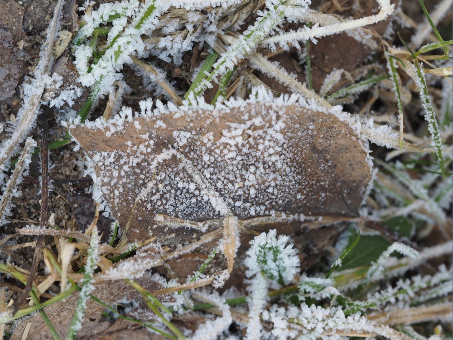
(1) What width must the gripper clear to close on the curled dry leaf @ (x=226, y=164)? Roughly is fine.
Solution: Something like 26 millimetres.
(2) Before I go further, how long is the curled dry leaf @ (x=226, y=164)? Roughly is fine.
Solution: Somewhere around 59 millimetres.
